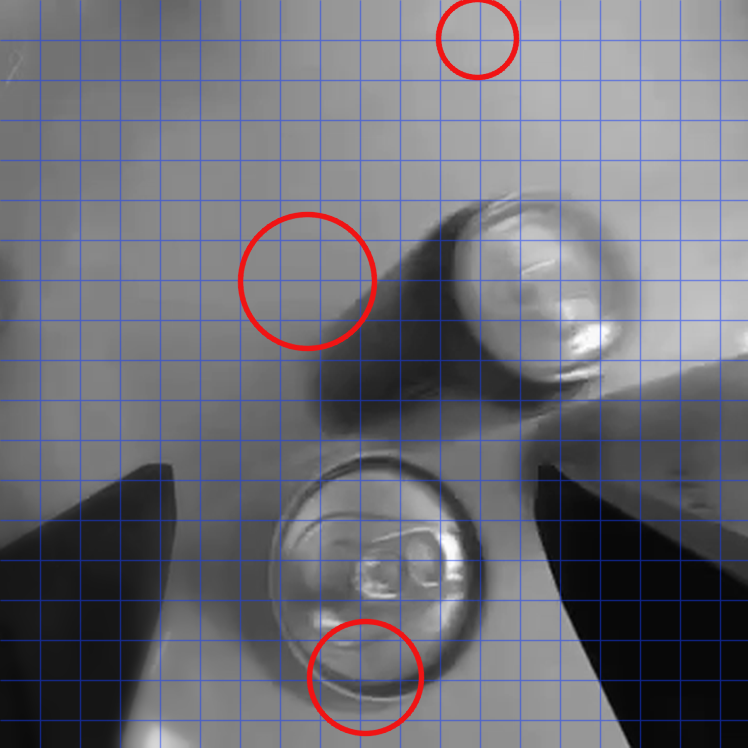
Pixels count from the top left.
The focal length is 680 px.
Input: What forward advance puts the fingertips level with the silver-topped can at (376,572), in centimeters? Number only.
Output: 3.7
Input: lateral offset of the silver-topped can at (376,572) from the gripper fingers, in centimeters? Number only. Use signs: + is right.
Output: +0.7
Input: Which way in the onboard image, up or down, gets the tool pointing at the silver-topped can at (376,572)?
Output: down
